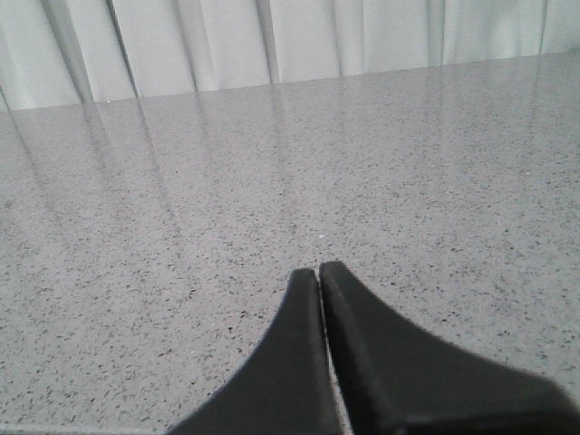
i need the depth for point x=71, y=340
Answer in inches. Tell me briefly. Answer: Looks like 9.8 in.
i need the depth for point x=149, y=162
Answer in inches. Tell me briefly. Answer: Looks like 18.9 in.
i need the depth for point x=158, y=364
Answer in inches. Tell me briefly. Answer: Looks like 8.9 in.
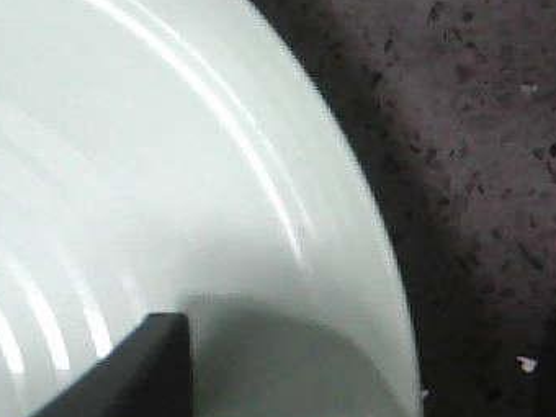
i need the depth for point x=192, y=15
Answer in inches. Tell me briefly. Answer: Looks like 5.3 in.
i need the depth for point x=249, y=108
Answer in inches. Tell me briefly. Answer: Looks like 5.2 in.
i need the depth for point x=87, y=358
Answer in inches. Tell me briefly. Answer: Looks like 5.5 in.
